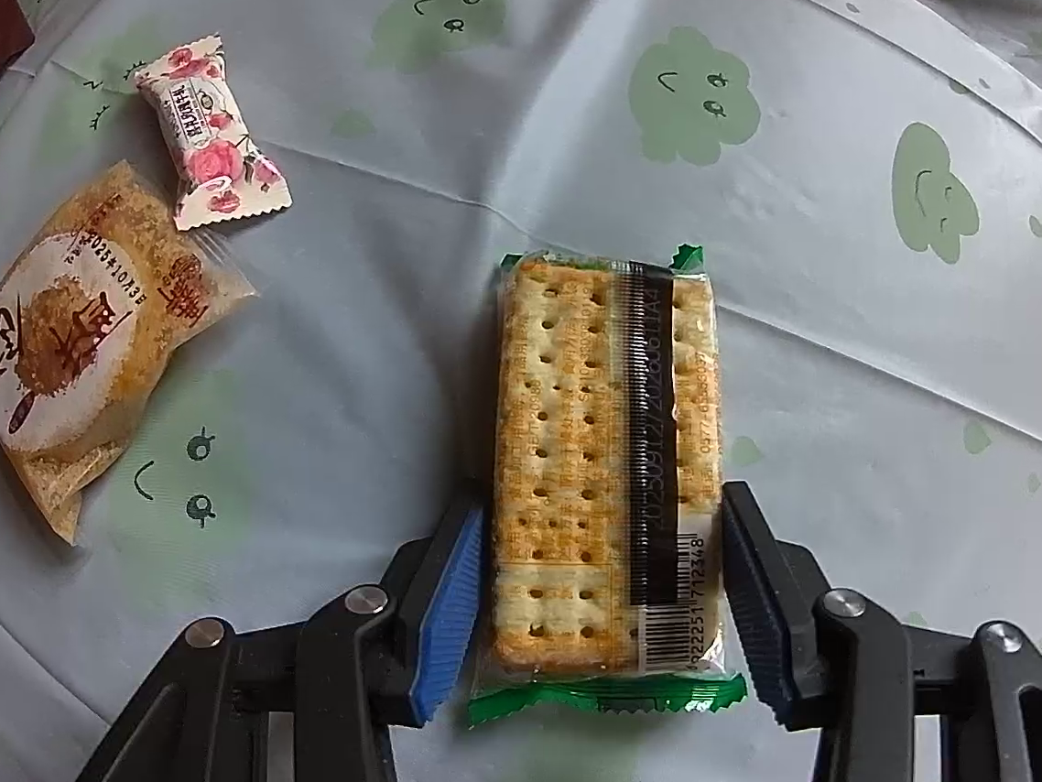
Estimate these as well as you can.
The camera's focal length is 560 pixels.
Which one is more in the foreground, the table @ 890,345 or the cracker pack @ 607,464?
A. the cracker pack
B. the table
A. the cracker pack
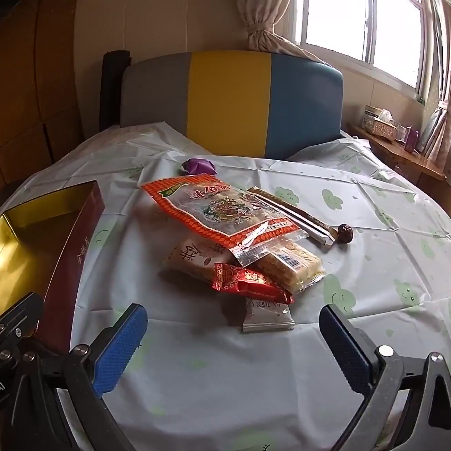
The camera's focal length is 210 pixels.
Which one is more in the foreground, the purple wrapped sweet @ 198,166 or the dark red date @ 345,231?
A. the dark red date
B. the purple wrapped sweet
A. the dark red date
